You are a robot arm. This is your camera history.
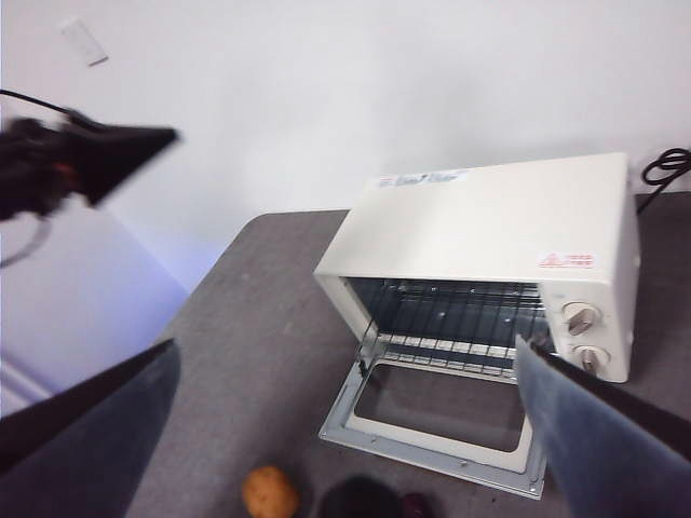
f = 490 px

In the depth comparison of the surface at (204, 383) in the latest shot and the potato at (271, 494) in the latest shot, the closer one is the potato at (271, 494) in the latest shot.
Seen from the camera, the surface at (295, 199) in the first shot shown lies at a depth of 45.9 inches.
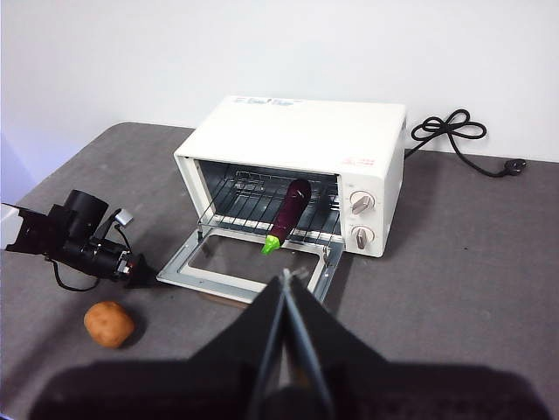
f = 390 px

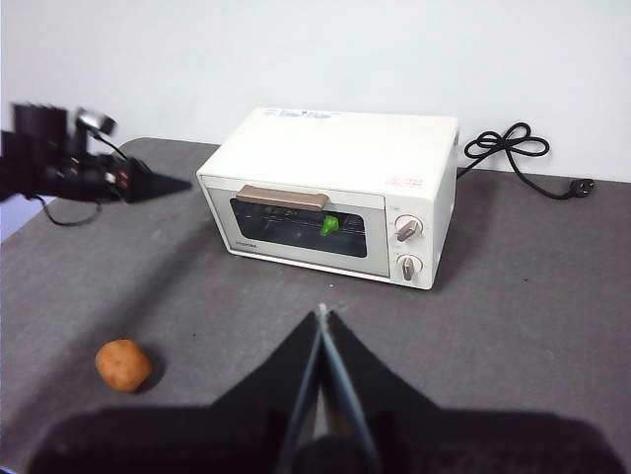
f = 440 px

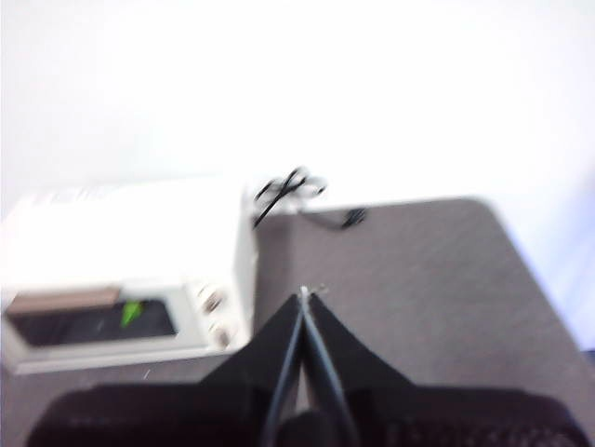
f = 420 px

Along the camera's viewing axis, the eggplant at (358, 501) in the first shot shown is 24.1 inches out.
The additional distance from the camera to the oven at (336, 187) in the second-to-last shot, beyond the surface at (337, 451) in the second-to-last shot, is 19.8 inches.
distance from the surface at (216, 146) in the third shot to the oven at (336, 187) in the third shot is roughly 24.7 inches
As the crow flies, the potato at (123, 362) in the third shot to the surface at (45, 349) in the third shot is 7.8 inches.
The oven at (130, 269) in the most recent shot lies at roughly 21.5 inches from the camera.
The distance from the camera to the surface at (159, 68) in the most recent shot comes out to 29.1 inches.
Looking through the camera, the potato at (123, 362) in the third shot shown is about 24.3 inches away.
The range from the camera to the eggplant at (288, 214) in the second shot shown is 25.9 inches.
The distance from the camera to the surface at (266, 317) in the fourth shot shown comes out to 28.8 inches.
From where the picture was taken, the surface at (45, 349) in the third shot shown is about 28.2 inches away.
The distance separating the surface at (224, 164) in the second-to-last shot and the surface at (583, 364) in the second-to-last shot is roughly 22.6 inches.
